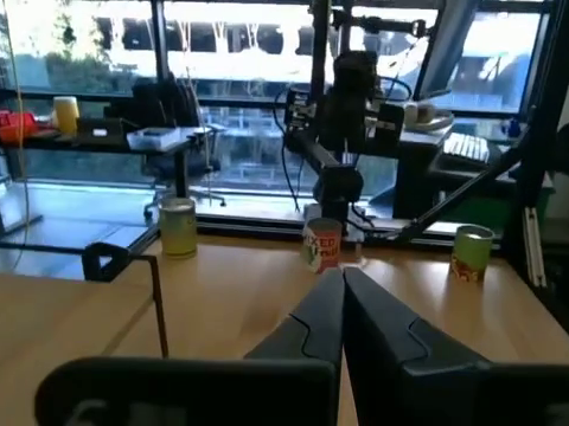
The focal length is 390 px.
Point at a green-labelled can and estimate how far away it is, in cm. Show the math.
Pixel: (472, 247)
Edges: (465, 281), (476, 227)
Size in the image = √((476 − 465)² + (281 − 227)²) = 55 px
Real size ≈ 10.0 cm
Depth = focal length × real size ÷ size in the image = 390 × 10.0 ÷ 55 = 70.9 cm
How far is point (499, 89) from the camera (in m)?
3.08
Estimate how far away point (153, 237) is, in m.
0.80
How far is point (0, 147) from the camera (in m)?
2.21
